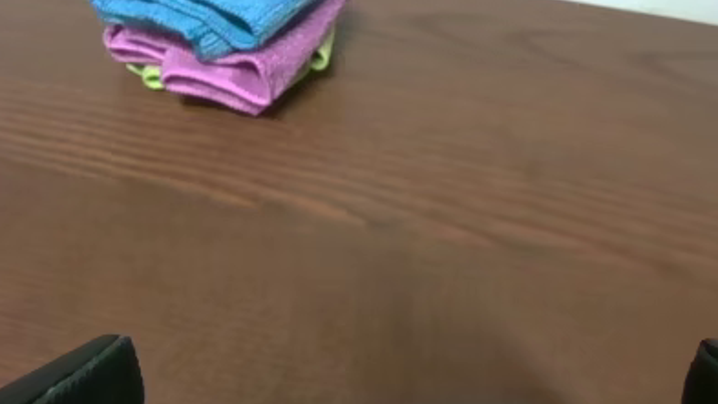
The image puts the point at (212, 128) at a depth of 38.5 cm.
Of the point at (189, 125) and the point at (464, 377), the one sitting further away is the point at (189, 125).
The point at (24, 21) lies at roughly 46.6 cm from the camera.
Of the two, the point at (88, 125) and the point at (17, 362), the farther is the point at (88, 125).
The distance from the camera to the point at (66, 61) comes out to 43.0 cm.
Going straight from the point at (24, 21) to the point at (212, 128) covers 20.4 cm.
